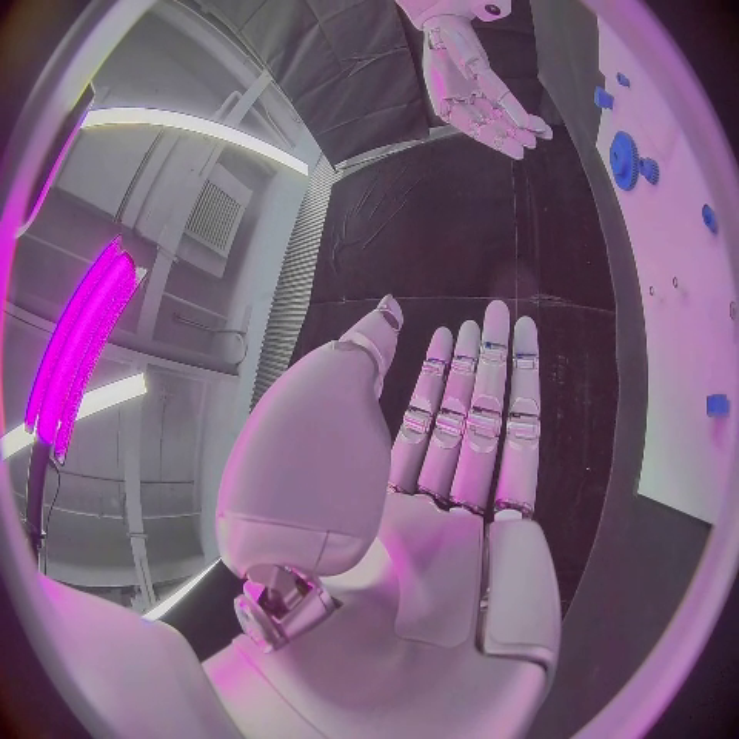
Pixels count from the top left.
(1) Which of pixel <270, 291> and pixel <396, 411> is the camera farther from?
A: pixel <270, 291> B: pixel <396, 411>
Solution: A
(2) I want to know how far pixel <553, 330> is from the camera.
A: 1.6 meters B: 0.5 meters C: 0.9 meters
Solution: B
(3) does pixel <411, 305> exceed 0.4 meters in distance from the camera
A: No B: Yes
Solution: B
